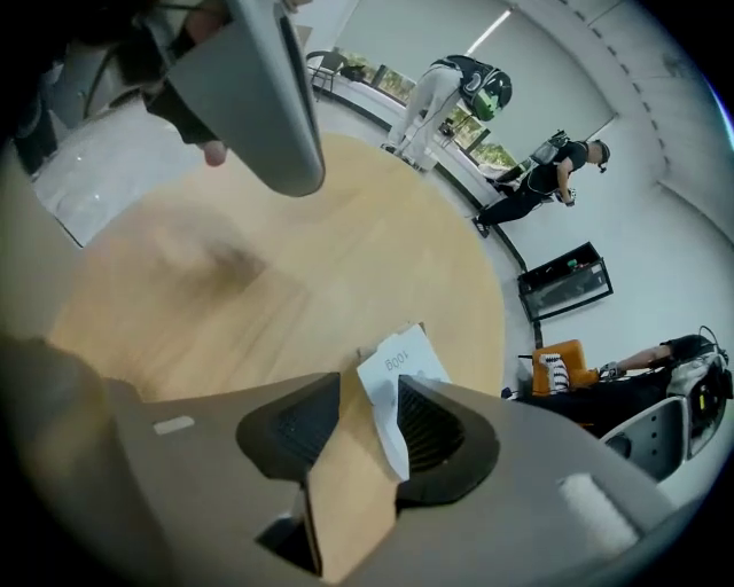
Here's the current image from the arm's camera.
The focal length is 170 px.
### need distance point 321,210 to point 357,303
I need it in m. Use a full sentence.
Taking depth into account, point 321,210 and point 357,303 are 0.105 m apart.

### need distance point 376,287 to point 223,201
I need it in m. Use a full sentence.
Taking depth into account, point 376,287 and point 223,201 are 0.165 m apart.

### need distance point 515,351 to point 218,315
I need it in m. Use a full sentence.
Taking depth into account, point 515,351 and point 218,315 are 1.736 m apart.

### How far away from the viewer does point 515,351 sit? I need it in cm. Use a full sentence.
Along the camera's viewing axis, point 515,351 is 114.4 cm out.

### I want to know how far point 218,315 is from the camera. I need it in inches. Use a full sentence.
The estimated depth of point 218,315 from the camera is 3.6 in.

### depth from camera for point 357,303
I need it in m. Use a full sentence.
The distance between the lens and point 357,303 is 0.143 m.

